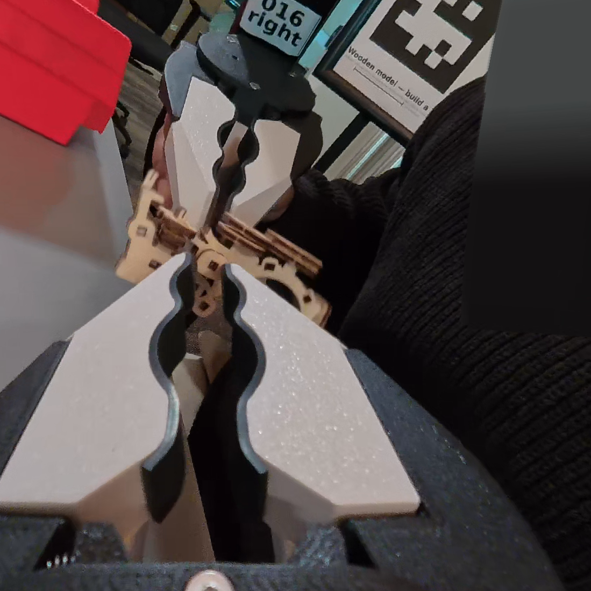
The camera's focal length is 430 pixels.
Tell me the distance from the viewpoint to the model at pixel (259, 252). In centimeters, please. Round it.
about 16 cm

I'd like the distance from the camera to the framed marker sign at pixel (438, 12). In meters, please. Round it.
about 0.72 m

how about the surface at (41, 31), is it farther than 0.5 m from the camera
no

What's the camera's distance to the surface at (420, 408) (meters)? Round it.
about 0.09 m

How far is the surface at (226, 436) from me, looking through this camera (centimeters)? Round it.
about 24 cm

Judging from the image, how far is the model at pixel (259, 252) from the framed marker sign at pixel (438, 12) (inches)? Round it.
about 29 in

